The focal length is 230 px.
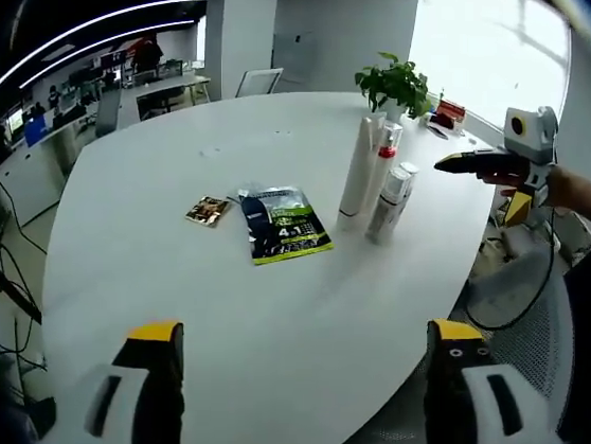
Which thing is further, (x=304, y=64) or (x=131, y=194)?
(x=304, y=64)

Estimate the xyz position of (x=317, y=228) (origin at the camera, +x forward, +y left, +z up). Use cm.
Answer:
(35.0, -3.4, -1.0)

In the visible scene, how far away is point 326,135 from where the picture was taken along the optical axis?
2.180ft

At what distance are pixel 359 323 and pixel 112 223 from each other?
0.452 meters

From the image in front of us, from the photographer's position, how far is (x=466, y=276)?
0.293 metres

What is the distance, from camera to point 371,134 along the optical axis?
249 millimetres

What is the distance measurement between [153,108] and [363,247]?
12.579 feet

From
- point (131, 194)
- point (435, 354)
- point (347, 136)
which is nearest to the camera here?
point (435, 354)

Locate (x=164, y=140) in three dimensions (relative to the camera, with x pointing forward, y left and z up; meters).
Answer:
(0.595, 0.422, 0.262)

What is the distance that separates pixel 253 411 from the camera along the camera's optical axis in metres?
0.158

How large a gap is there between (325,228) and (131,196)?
0.405 m

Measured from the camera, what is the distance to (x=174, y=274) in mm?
267

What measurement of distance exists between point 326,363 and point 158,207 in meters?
0.380

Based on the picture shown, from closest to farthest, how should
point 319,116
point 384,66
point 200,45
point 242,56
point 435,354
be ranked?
point 435,354 → point 319,116 → point 384,66 → point 242,56 → point 200,45

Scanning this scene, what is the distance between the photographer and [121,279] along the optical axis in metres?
0.246

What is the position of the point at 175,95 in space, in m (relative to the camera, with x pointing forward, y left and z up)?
(2.501, 1.741, 1.815)

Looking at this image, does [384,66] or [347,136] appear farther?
[384,66]

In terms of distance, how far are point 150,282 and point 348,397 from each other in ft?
0.931

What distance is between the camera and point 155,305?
230 millimetres

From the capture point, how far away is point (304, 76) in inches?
113.31

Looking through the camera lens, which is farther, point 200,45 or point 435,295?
point 200,45

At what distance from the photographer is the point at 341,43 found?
2.196m

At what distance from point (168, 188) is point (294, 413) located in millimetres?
445
